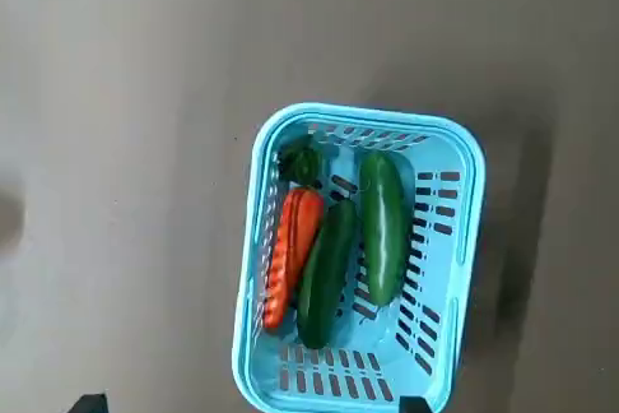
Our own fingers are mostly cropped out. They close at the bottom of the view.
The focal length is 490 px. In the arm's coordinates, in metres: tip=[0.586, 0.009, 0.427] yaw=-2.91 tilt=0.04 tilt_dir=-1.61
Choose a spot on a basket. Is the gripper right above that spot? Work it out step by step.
Basket: at (367, 119)
Going straight down, the gripper lands at: (274, 249)
Gap right in the picture ≈ 0.082 m
Gap up in the picture ≈ 0.125 m
Picture right, in the arm's axes = (cos(yaw), sin(yaw)) = (cos(-2.91), sin(-2.91)) = (-0.973, -0.230)
Picture up, in the arm's axes = (-sin(yaw), cos(yaw)) = (0.230, -0.973)
Move = gap right × picture right + gap up × picture up = 0.082 × (-0.973, -0.230) + 0.125 × (0.230, -0.973) = (-0.051, -0.140) m
New position = tip + move = (0.586, 0.009) + (-0.051, -0.140) = (0.535, -0.131) m
Distance to move = √((-0.051)² + (-0.140)²) = 0.149 m
Lined up (within 0.02 m)? 0.149 ≥ 0.02, so no
